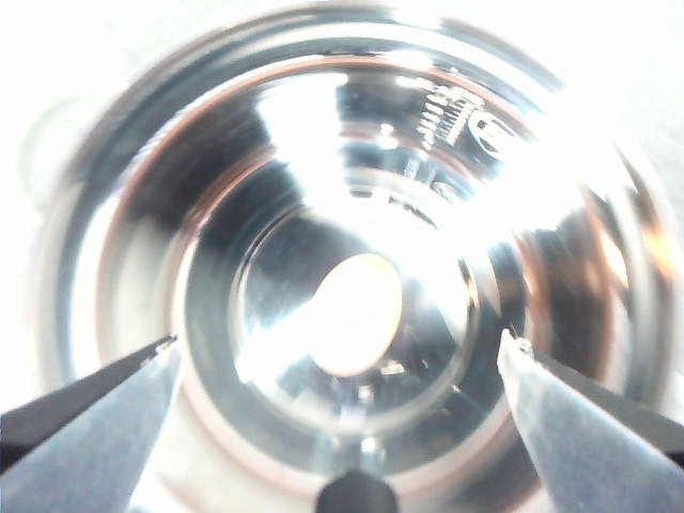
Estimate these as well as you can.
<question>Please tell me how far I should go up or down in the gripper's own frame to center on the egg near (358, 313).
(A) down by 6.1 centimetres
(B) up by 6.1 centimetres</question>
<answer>A</answer>
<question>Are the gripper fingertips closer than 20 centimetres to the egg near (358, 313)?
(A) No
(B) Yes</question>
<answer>B</answer>
